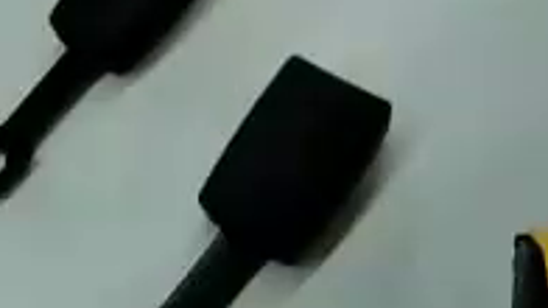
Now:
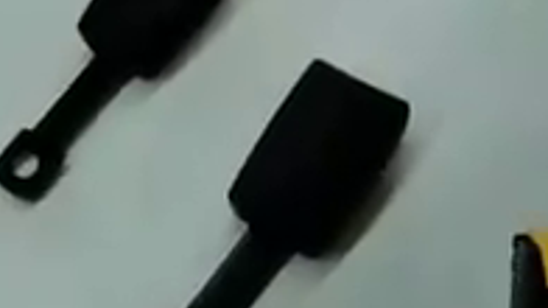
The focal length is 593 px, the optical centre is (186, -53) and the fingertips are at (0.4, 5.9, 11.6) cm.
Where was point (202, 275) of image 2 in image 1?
[171, 282]
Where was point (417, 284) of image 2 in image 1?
[401, 291]
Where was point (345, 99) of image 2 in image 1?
[323, 97]
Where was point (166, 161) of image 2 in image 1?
[137, 158]
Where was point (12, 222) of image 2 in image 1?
out of view
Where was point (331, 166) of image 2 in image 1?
[308, 168]
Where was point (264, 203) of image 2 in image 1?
[236, 205]
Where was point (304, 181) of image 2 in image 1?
[279, 183]
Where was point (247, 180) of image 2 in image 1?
[219, 181]
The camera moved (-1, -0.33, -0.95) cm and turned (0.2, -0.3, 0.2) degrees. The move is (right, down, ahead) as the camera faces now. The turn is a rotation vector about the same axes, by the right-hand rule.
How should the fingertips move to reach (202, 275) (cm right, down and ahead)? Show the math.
In image 1: (171, 282)
Lens distortion: too large to triangulate
Depth ~ 20.8 cm
Right of the camera ~ 0.7 cm
Down from the camera ~ 12.9 cm
From the fingertips = (right, down, depth) - fingertips = (0.7, 12.9, 20.8) - (0.4, 5.9, 11.6) = (0.3, 7.0, 9.2) cm
If I closed now, would that point be between the fingertips? no
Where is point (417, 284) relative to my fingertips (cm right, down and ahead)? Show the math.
In image 1: (401, 291)
Lens distortion: too large to triangulate
Depth ~ 19.2 cm
Right of the camera ~ 9.1 cm
Down from the camera ~ 13.2 cm
From the fingertips = (right, down, depth) - fingertips = (9.1, 13.2, 19.2) - (0.4, 5.9, 11.6) = (8.7, 7.3, 7.6) cm
If I closed now, would that point be between the fingertips? no
